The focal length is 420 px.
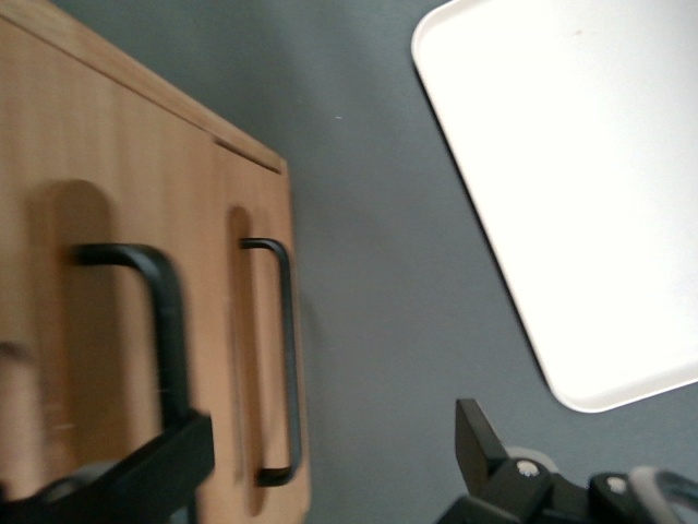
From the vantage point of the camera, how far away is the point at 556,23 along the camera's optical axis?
36.4cm

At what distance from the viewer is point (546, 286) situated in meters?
0.378

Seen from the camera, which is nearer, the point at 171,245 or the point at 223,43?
the point at 171,245

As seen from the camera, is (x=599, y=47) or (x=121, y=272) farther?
(x=599, y=47)

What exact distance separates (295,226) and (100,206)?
0.270m

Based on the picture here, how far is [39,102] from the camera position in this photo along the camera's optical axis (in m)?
0.128

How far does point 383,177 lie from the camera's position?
0.398 m

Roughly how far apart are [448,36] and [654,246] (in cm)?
26.0

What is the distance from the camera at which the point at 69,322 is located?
0.427 feet

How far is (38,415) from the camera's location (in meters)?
0.122

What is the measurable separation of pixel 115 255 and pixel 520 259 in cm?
33.6

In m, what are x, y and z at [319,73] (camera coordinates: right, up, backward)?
(-0.033, 0.181, -0.401)

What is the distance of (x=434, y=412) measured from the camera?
0.404m

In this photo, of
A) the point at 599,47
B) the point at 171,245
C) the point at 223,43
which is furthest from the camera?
the point at 223,43

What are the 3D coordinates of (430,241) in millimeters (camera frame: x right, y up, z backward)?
(71, 19, -395)

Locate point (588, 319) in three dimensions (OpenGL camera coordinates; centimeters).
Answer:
(21.0, -5.1, -37.4)

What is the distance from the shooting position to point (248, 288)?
293 mm

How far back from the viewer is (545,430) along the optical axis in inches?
15.27

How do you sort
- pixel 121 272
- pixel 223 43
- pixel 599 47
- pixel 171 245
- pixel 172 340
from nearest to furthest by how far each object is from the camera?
pixel 172 340
pixel 121 272
pixel 171 245
pixel 599 47
pixel 223 43

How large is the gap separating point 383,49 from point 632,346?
1.151 feet

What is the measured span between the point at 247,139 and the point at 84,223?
0.191 meters

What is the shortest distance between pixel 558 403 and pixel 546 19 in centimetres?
34.4

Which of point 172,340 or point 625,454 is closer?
point 172,340
